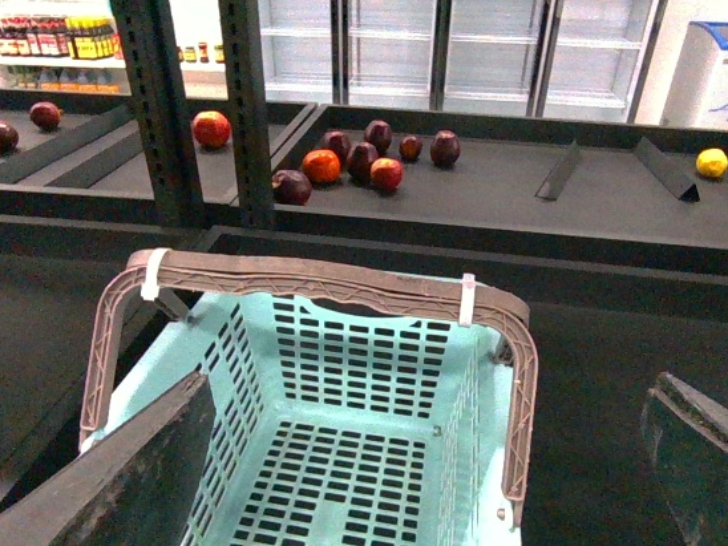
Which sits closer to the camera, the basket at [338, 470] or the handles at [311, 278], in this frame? handles
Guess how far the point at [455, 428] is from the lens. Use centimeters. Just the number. 53.6
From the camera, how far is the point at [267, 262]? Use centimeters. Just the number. 34.8
